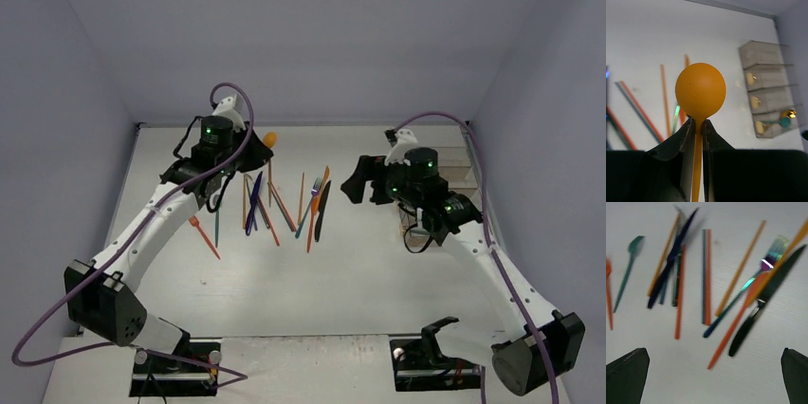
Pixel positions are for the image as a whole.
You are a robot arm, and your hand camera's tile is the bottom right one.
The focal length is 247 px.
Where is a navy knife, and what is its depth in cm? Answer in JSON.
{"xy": [672, 258], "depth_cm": 47.5}
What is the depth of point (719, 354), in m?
0.409
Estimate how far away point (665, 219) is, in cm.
51.9
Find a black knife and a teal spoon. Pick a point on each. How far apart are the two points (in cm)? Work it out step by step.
Black knife: pixel (765, 301), depth ≈ 39.8 cm
Teal spoon: pixel (627, 270), depth ≈ 53.0 cm
Gap in the image plane ≈ 27.9 cm
Depth gap = 53.0 − 39.8 = 13.2 cm
Distance = √(gap in the image plane² + depth gap²) = √(27.9² + 13.2²) = 30.9 cm
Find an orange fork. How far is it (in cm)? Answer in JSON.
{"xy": [606, 288], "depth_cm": 54.3}
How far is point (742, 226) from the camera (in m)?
0.444
